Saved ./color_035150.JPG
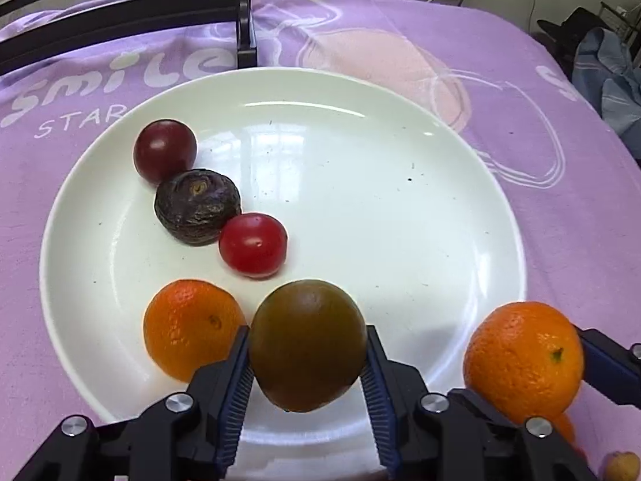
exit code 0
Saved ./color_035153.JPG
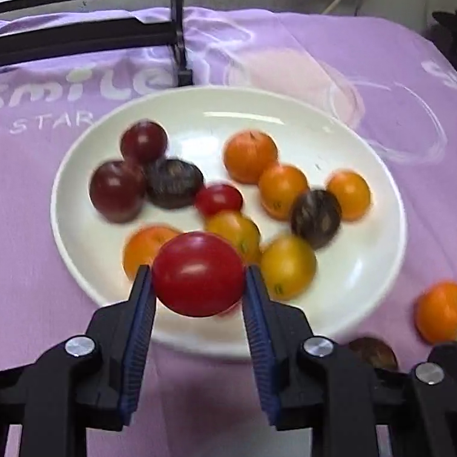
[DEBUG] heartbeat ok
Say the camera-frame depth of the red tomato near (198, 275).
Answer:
approx. 0.111 m
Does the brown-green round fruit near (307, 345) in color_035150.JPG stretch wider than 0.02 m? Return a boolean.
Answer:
true
